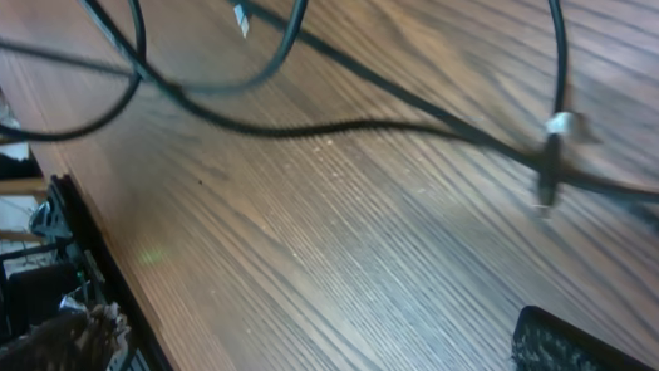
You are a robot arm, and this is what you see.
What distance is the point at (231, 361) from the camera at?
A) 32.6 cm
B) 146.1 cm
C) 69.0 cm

A)

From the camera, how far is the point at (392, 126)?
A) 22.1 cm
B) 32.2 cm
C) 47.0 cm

A)

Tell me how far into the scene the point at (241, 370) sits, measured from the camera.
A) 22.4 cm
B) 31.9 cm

B)

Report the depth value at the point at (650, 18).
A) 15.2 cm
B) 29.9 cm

A)

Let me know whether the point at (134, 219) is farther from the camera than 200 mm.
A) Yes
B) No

A)

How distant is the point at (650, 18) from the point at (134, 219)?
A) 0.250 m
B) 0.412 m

B)

